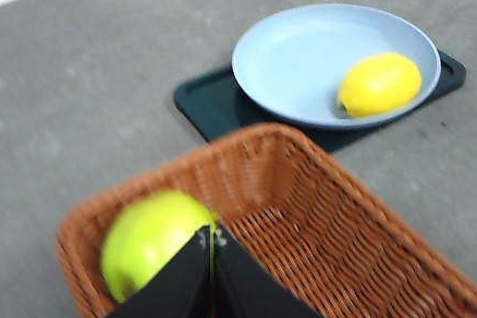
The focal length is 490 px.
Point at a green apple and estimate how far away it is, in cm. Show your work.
Position in the image: (150, 237)
Edge pixels: (102, 273), (194, 197)
Size in the image = sqrt((194 - 102)^2 + (273 - 197)^2) = 119 px
Real size: about 7.6 cm
Depth = focal length * real size / size in the image = 490 * 7.6 / 119 = 31.3 cm
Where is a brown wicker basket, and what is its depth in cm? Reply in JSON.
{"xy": [345, 252], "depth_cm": 34.3}
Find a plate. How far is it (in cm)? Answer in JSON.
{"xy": [302, 60], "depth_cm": 54.3}
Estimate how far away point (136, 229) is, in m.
0.302
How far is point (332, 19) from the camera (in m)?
0.572
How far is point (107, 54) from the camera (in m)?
0.595
